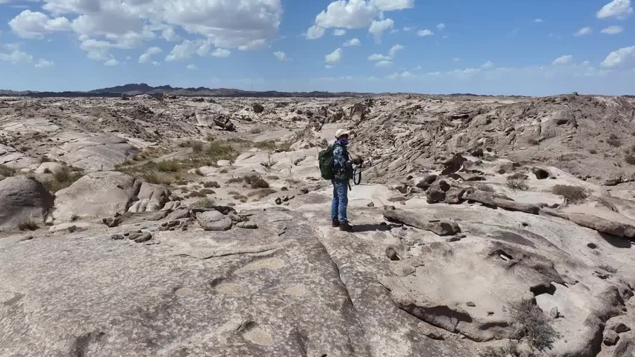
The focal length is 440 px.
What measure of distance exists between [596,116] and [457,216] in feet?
42.0

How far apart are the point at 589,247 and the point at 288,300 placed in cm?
631

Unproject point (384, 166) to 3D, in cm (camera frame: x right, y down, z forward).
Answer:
(276, -49, 1836)

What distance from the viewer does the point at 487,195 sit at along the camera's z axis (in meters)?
10.4

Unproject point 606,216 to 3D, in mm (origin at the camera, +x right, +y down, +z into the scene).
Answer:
(6505, 850, 10088)

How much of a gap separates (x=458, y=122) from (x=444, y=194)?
12.0 m

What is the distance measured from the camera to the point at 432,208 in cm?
1015

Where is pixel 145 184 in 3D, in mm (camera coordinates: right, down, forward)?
(-5281, 194, 13439)

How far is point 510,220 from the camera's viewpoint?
9097 mm

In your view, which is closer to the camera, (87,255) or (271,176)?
(87,255)

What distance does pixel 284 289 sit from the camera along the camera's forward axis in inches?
231

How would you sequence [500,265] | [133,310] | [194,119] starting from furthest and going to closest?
[194,119] > [500,265] > [133,310]

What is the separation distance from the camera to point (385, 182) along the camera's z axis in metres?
13.8

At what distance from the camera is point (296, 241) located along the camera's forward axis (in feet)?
23.5

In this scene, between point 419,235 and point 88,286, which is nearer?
point 88,286

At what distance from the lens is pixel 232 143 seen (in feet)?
118

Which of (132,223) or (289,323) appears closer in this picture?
(289,323)

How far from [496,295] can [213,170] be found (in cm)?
1709

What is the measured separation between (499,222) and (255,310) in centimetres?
576

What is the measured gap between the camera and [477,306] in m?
5.91

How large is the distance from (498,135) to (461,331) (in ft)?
47.3

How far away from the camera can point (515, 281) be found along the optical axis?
6.45m

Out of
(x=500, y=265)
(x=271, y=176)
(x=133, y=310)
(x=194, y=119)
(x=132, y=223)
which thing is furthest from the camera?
(x=194, y=119)
